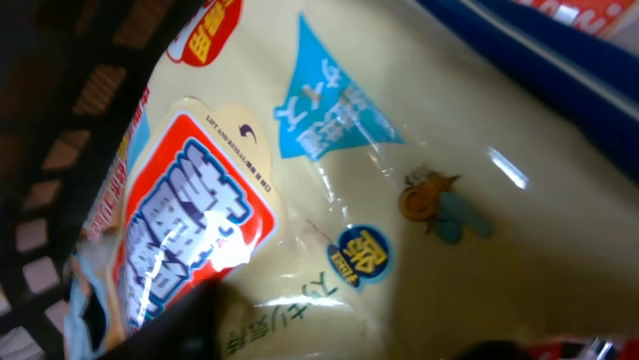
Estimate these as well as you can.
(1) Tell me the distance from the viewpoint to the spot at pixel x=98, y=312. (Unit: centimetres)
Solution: 13.5
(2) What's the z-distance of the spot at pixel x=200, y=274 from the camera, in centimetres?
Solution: 9.3
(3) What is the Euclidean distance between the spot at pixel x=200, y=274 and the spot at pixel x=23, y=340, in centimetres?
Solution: 14.2
